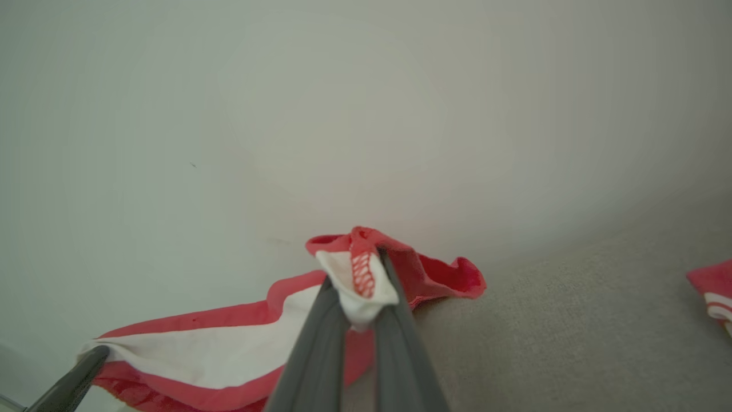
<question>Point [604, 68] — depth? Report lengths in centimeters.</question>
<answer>27.1 centimeters</answer>
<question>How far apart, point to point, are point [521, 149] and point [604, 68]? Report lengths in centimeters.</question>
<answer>10.5 centimeters</answer>
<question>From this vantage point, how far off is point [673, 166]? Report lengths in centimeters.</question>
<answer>30.2 centimeters</answer>
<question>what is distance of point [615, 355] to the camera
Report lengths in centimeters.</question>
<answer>15.4 centimeters</answer>
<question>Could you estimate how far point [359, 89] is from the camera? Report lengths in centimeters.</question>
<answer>30.6 centimeters</answer>
